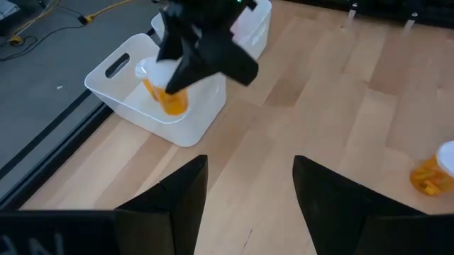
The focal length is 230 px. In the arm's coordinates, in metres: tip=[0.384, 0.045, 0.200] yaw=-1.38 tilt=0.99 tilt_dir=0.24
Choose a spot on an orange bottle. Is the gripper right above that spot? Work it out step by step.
Orange bottle: pixel (433, 176)
Where the gripper would land: (251, 247)
Gap right in the image ≈ 0.213 m
Gap up in the image ≈ 0.064 m
Image right, in the arm's axes = (cos(yaw), sin(yaw)) = (cos(-1.38), sin(-1.38)) = (0.190, -0.982)
Image up, in the arm's axes = (-sin(yaw), cos(yaw)) = (0.982, 0.190)
Move = gap right · image right + gap up · image up = 0.213 · (0.190, -0.982) + 0.064 · (0.982, 0.190) = (0.103, -0.197) m
New position = tip + move = (0.384, 0.045) + (0.103, -0.197) = (0.487, -0.152) m
Length of the move = √(0.103² + (-0.197)²) = 0.222 m
Lined up (within 0.02 m)? 0.222 ≥ 0.02, so no
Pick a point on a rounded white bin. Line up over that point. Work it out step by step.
Rounded white bin: pixel (120, 89)
Where the gripper would land: (251, 247)
Gap right in the image ≈ -0.220 m
Gap up in the image ≈ 0.253 m
Image right, in the arm's axes = (cos(yaw), sin(yaw)) = (cos(-1.38), sin(-1.38)) = (0.190, -0.982)
Image up, in the arm's axes = (-sin(yaw), cos(yaw)) = (0.982, 0.190)
Move = gap right · image right + gap up · image up = -0.220 · (0.190, -0.982) + 0.253 · (0.982, 0.190) = (0.207, 0.264) m
New position = tip + move = (0.384, 0.045) + (0.207, 0.264) = (0.591, 0.309) m
Length of the move = √(0.207² + 0.264²) = 0.335 m
Lined up before moving (within 0.02 m)? 0.335 ≥ 0.02, so no
